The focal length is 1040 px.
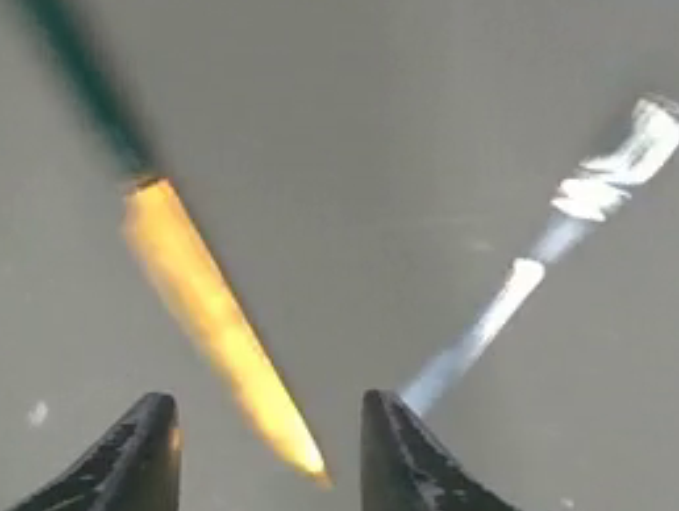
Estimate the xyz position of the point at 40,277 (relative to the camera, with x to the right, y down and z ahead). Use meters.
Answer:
(-0.101, 0.008, 0.343)

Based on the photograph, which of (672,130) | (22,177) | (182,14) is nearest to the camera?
(672,130)

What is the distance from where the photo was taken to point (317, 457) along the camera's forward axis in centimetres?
33.3

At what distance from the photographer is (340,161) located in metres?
0.303

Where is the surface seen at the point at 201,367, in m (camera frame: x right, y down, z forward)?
(-0.045, 0.037, 0.336)

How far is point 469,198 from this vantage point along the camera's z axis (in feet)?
0.970

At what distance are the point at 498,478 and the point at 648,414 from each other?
0.162 feet

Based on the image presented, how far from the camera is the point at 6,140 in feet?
1.087

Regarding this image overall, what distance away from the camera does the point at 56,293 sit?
343mm

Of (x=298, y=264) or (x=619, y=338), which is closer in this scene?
(x=619, y=338)

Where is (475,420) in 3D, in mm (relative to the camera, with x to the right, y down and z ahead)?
(41, 50, 315)

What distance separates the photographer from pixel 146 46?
309 millimetres

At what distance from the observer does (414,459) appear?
11.4cm

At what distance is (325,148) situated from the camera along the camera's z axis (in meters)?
0.303

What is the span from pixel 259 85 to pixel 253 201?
3.5cm

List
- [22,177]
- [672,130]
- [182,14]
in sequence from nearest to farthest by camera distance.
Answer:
[672,130], [182,14], [22,177]

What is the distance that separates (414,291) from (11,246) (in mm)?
137

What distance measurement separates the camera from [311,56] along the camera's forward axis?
0.973ft

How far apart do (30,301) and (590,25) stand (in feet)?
0.659

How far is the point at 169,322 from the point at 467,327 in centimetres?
9.7

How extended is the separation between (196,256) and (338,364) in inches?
2.20
